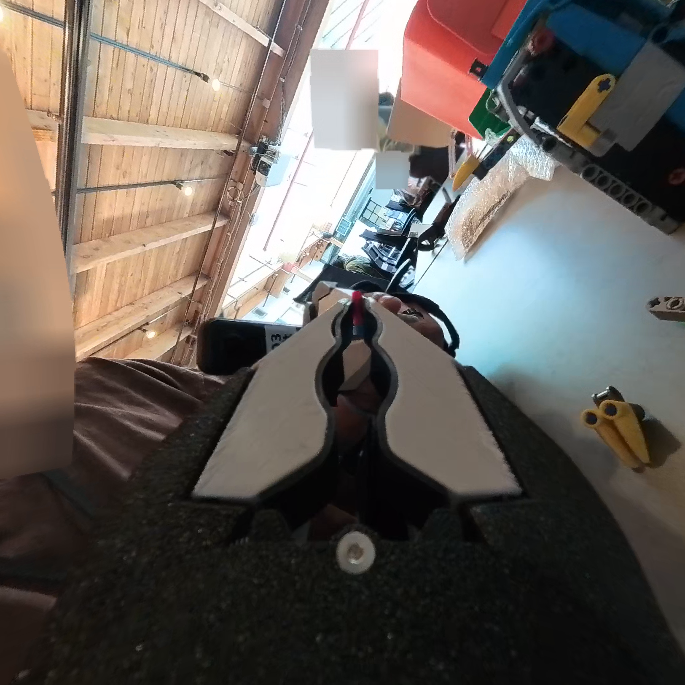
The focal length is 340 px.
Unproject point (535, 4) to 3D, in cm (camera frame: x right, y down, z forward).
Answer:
(8.9, -15.4, 14.8)

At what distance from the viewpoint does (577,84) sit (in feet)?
0.463

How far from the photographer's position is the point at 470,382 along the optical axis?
0.088 meters

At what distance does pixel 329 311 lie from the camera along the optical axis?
122 mm

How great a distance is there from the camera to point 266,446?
0.074 meters

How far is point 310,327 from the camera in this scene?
0.371 ft

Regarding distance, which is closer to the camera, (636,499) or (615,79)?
(636,499)

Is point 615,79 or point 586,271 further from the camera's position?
point 586,271

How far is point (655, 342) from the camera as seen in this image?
13.8 centimetres

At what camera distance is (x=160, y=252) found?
4983mm

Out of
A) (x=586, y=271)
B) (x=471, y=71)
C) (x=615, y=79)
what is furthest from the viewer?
(x=586, y=271)

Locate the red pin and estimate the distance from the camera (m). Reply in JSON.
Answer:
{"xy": [356, 304], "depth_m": 0.135}

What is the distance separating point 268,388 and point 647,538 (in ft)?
0.423

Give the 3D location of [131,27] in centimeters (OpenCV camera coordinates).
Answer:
(-170.9, -257.7, 284.1)

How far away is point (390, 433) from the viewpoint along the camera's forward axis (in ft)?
0.247

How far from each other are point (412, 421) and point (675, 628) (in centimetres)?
9.6

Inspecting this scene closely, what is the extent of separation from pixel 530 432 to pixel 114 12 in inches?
159.15

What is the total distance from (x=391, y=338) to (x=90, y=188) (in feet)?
14.083
